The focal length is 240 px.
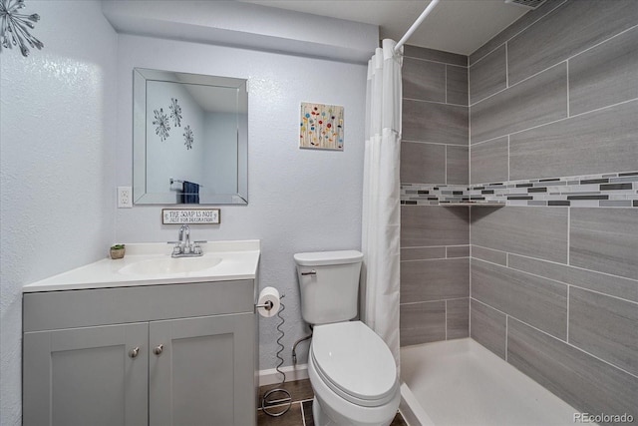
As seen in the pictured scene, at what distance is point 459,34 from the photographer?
157 cm

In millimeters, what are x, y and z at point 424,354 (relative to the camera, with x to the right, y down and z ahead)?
(750, 1009, 1685)

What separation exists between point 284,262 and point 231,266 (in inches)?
18.1

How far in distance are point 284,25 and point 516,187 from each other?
171cm

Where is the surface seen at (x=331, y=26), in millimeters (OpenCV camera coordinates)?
(76, -1134, 1438)

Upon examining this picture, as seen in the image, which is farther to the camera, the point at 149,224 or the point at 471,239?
the point at 471,239

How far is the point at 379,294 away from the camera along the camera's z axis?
4.46 ft

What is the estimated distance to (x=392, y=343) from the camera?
138cm

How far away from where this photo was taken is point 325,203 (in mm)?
1571

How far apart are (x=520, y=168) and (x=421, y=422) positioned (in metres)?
1.51

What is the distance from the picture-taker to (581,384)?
1157 mm

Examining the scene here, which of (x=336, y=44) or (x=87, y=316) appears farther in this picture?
(x=336, y=44)

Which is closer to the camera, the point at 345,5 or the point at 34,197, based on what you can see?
the point at 34,197

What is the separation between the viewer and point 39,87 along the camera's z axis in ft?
2.87

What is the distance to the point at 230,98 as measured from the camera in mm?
1434

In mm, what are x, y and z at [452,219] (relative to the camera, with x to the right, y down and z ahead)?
(989, 52, 1755)

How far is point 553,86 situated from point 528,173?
462mm

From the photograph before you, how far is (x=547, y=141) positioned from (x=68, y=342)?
2361 mm

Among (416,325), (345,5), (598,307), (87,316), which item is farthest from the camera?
(416,325)

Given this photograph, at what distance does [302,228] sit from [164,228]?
2.65 feet

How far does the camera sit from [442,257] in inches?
68.5

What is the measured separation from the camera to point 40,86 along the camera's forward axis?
2.89 feet

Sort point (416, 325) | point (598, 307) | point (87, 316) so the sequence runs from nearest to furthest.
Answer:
point (87, 316)
point (598, 307)
point (416, 325)
